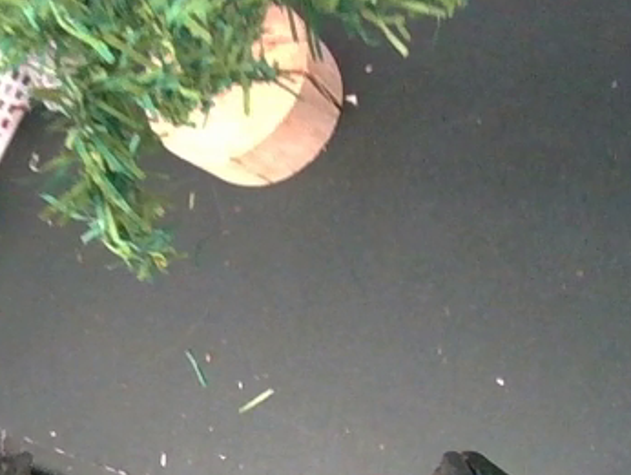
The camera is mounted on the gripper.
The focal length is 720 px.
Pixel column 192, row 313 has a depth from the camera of 15.7 inches.
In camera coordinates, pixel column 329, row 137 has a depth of 15.2 inches.
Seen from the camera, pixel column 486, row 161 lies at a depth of 14.0 inches.
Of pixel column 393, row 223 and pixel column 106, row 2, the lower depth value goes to pixel column 106, row 2.
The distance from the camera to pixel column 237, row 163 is 14.2 inches.
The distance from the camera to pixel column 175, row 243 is 16.2 inches.
